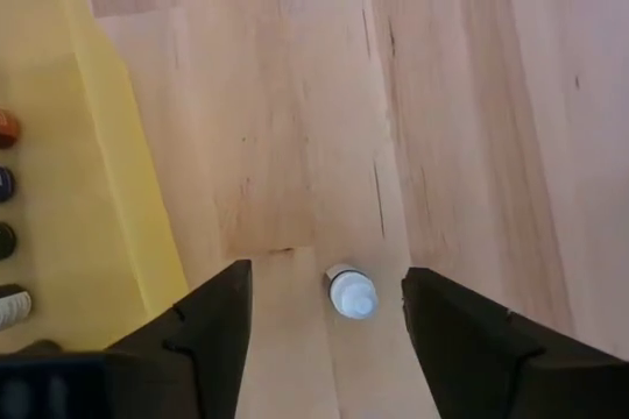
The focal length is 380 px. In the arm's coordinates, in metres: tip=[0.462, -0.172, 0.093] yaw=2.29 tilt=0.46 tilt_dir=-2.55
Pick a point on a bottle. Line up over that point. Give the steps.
Bottle: at (351, 291)
Going straight down, the gripper lands at: (310, 269)
Offset right in the picture ≈ 0.013 m
Offset up in the picture ≈ -0.007 m
Picture right, in the arm's axes = (cos(yaw), sin(yaw)) = (cos(2.29), sin(2.29)) = (-0.659, 0.752)
Picture up, in the arm's axes = (-sin(yaw), cos(yaw)) = (-0.752, -0.659)
Move = offset right · picture right + offset up · picture up = 0.013 · (-0.659, 0.752) + (-0.007) · (-0.752, -0.659) = (-0.003, 0.014) m
Goal = tip + move = (0.462, -0.172) + (-0.003, 0.014) = (0.459, -0.158) m
Length of the move = √((-0.003)² + 0.014²) = 0.014 m
Lined up to begin with (within 0.02 m)? 0.014 < 0.02, so yes
